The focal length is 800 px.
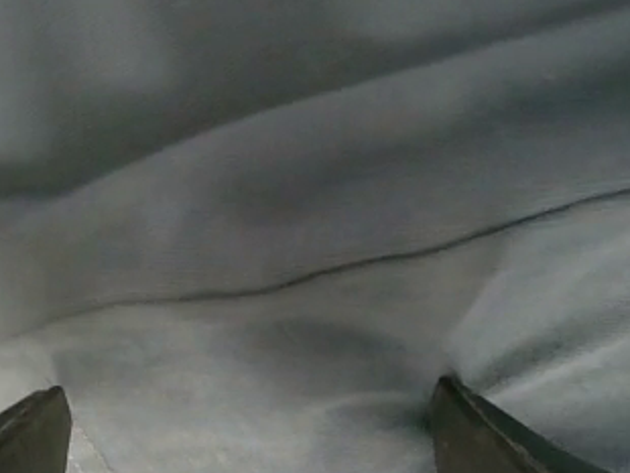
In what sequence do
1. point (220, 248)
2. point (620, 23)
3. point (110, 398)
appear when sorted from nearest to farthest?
point (620, 23) < point (220, 248) < point (110, 398)

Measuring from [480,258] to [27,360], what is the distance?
9.1 centimetres

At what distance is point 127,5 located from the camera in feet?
0.38

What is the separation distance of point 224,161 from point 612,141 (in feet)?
0.18

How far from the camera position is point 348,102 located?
0.12 metres

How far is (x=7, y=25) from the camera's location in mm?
119

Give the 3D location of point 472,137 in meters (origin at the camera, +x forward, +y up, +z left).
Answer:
(0.118, 0.014, -0.022)

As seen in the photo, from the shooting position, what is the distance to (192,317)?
14.0cm

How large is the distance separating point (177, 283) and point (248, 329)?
1.5cm

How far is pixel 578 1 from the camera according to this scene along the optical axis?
0.11 meters

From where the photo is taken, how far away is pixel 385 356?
0.448 ft

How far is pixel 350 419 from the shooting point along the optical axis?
0.476ft

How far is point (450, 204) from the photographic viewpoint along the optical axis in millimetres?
123

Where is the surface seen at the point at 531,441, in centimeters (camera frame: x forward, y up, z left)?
(11.3, -2.9, -3.1)

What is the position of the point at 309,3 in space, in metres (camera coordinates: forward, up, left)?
(0.113, 0.032, 0.001)

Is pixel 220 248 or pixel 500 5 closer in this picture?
pixel 500 5

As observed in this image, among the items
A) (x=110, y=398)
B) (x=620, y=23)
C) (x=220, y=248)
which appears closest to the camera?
(x=620, y=23)

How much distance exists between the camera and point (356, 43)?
0.376ft

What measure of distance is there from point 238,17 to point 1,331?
79 millimetres

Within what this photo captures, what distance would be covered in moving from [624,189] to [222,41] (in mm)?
61

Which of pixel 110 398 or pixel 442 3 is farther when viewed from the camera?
pixel 110 398

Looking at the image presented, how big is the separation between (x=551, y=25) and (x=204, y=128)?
5.2 cm
